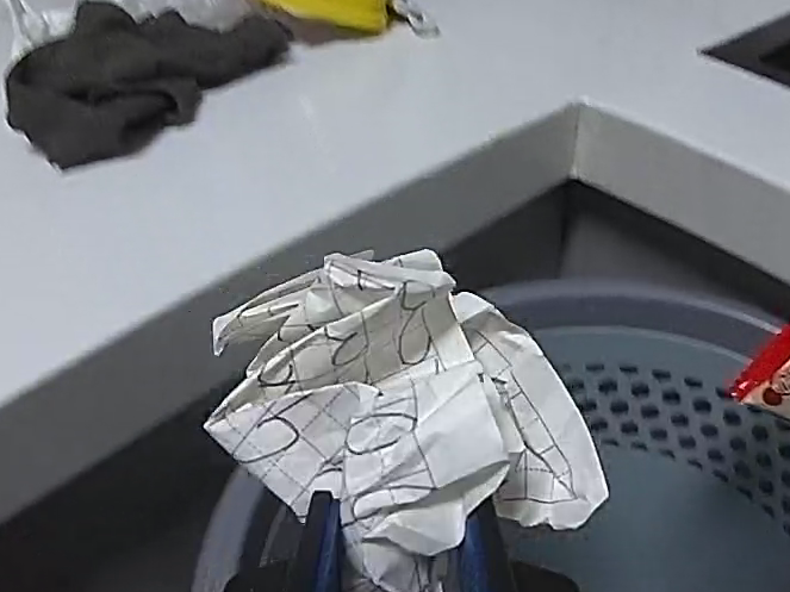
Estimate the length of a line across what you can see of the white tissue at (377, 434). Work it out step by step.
True size ~ 5.8 cm
Edges: (277, 497), (532, 338)
Size in pixels = sqrt((532 - 277)**2 + (497 - 338)**2) = 301 px
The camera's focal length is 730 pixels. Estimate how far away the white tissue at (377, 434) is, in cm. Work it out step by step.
Depth = focal length * true size / size in pixels = 730 * 5.8 / 301 = 14.1 cm
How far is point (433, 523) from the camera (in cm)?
11.2
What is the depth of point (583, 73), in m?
0.301
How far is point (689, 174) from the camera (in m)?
0.258
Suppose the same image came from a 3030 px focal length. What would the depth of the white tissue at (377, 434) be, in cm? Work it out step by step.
Depth = focal length * true size / size in pixels = 3030 * 5.8 / 301 = 58.4 cm
